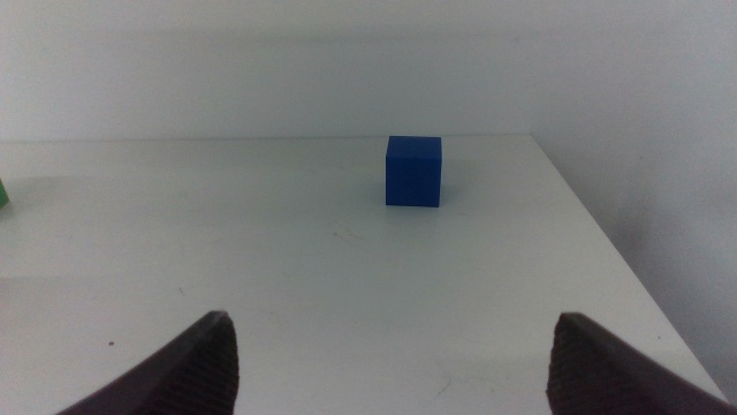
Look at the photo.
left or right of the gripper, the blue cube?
right
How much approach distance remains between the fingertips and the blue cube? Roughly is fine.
36 centimetres
